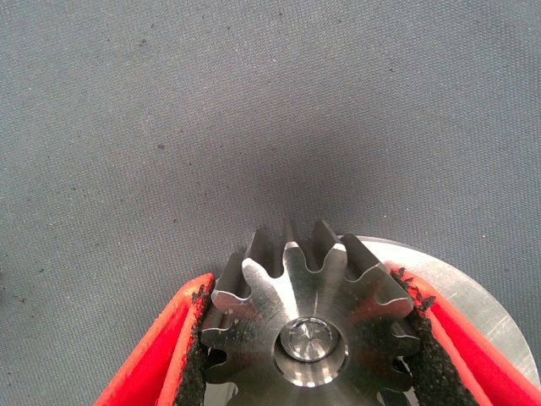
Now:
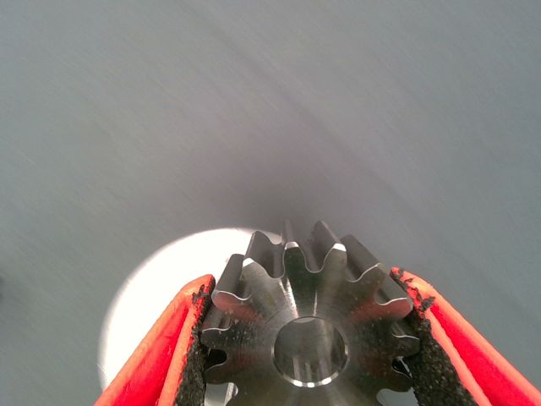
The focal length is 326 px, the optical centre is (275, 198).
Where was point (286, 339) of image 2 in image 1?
moved
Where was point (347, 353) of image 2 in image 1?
moved
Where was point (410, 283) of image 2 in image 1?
on the gripper
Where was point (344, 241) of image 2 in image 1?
on the gripper
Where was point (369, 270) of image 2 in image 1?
on the gripper
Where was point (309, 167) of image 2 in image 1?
[477, 99]
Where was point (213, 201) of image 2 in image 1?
[316, 155]
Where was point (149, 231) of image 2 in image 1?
[213, 201]
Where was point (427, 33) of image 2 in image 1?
out of view
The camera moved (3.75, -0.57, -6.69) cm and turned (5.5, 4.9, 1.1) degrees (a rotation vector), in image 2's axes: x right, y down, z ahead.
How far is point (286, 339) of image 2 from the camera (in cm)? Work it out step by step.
In image 1: it moved, so can't triangulate
Estimated depth ~ 7.4 cm
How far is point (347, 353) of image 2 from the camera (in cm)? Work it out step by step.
In image 1: it moved, so can't triangulate
Estimated depth ~ 7.2 cm
